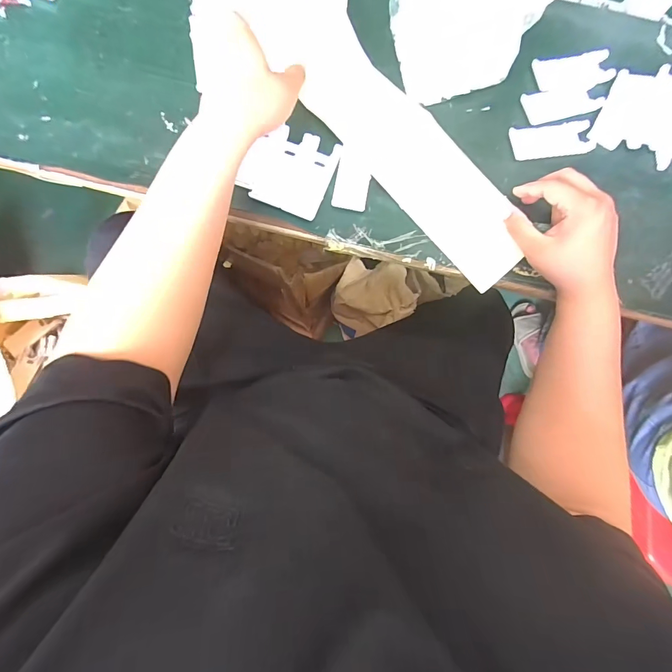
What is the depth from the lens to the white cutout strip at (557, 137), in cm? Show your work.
Edges: (513, 152), (595, 143)
Physical span parallel to the image plane ≈ 10.4 cm
Apparent span = √((595 − 513)² + (152 − 143)²) = 82 px
Focal length ≈ 370 px
Distance = focal length × physical span / apparent span = 370 × 10.4 / 82 = 46.9 cm
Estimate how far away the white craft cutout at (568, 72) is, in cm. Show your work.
Edges: (535, 81), (615, 69)
Physical span parallel to the image plane ≈ 10.5 cm
Apparent span = √((615 − 535)² + (81 − 69)²) = 81 px
Distance = focal length × physical span / apparent span = 370 × 10.5 / 81 = 48.0 cm
